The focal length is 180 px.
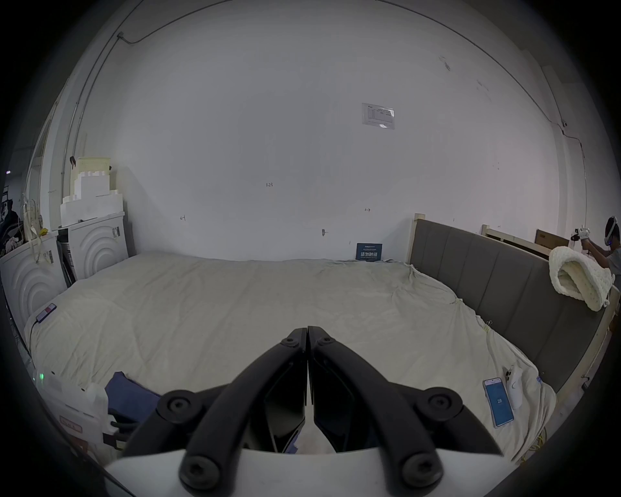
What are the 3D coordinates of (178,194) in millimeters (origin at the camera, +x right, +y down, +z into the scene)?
(-922, -377, 1035)

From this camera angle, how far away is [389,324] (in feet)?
1.723

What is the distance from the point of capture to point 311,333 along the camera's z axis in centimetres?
9.6

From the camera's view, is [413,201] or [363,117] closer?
[363,117]

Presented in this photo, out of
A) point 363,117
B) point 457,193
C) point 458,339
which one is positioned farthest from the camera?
point 457,193

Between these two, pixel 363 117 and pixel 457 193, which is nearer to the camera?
pixel 363 117

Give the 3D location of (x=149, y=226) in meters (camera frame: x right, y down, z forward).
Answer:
(-1.282, -0.175, 1.087)

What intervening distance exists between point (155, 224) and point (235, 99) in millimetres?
1087

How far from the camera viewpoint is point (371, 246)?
116.3cm

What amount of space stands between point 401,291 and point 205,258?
1172mm

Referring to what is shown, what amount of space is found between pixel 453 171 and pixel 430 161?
22.9 cm

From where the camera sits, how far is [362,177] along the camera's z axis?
1048 millimetres

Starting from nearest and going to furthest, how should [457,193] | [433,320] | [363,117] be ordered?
1. [433,320]
2. [363,117]
3. [457,193]

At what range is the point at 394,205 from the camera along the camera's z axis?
1.096 meters

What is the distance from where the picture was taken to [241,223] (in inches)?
43.39

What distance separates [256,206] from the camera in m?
1.079

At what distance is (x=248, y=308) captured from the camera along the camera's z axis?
1.975ft

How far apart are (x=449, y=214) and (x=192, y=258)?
1856 millimetres

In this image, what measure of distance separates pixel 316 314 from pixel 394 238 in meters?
0.831

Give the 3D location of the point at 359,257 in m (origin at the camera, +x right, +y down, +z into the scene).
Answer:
(0.322, 0.053, 1.179)

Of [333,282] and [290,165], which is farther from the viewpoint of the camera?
[290,165]

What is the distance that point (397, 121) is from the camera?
93.8 cm

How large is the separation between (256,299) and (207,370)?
0.352 metres
